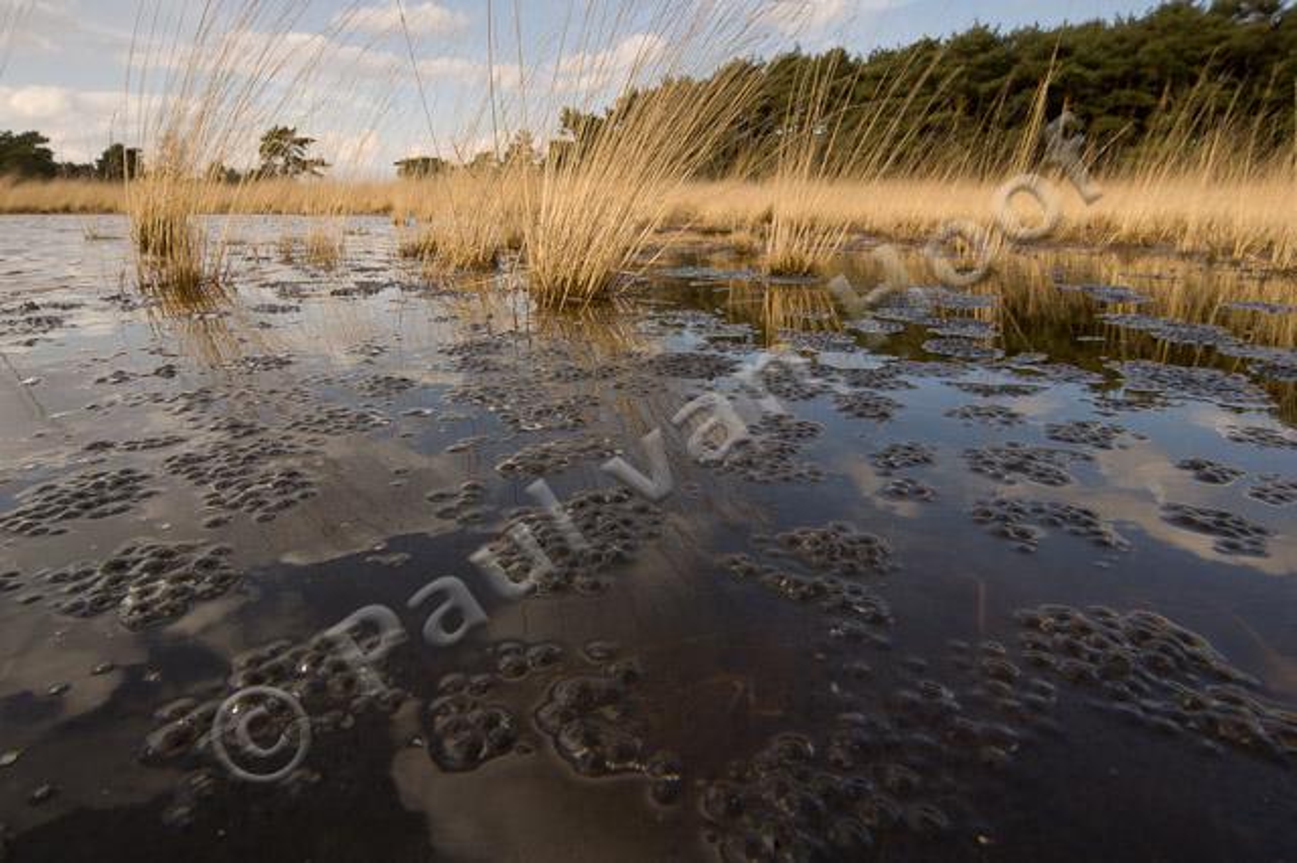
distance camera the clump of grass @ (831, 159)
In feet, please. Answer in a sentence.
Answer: The distance from the camera to the clump of grass @ (831, 159) is 8.1 ft.
